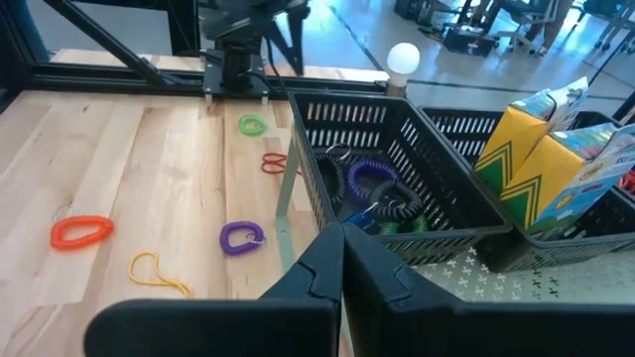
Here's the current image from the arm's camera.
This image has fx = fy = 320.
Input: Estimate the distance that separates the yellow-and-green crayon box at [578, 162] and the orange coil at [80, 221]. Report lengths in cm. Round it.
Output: 46
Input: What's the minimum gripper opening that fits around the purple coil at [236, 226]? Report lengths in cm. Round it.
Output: 5
